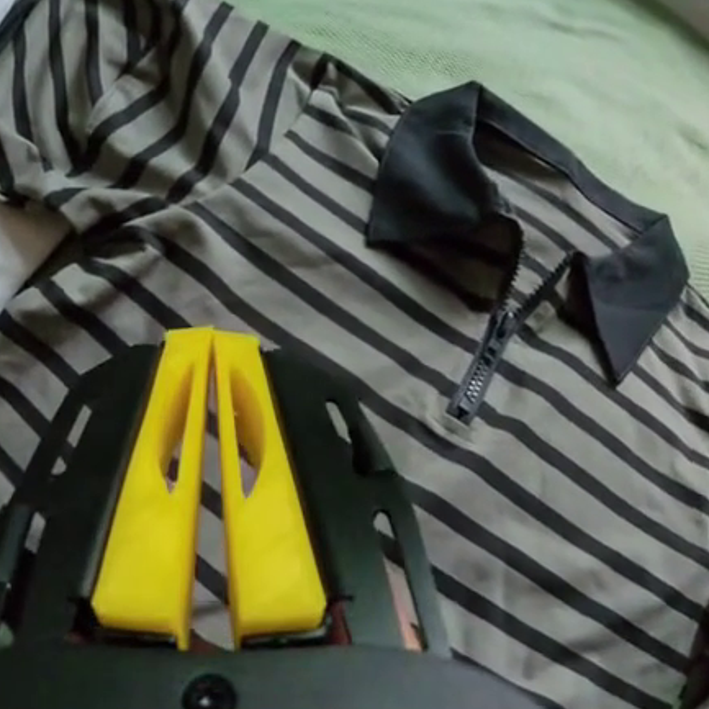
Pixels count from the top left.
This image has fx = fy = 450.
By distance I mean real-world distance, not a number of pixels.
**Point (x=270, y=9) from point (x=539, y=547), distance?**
Roughly 63.5cm in a straight line.

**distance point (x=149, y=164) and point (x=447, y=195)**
roughly 23.5cm

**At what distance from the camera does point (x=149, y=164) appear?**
Its depth is about 30.7cm.

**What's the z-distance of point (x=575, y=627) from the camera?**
Looks like 28.8cm.

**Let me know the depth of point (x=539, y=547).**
It's 30.8cm away.

